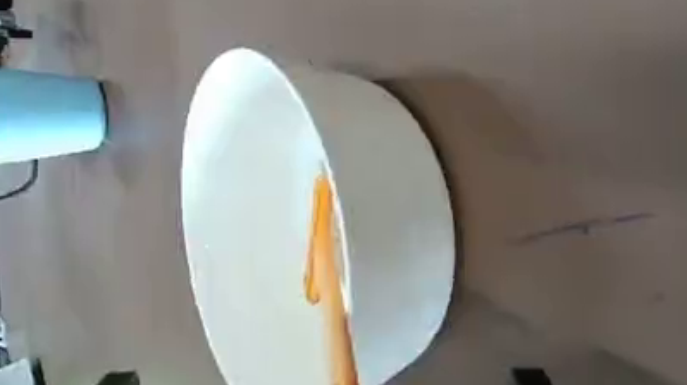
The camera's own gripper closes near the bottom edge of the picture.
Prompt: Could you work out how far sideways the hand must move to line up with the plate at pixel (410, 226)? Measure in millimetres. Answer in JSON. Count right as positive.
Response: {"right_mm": 20}

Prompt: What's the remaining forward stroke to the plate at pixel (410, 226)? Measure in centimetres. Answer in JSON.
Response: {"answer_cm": 2.2}

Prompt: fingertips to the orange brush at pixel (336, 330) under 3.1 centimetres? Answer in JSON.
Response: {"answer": true}

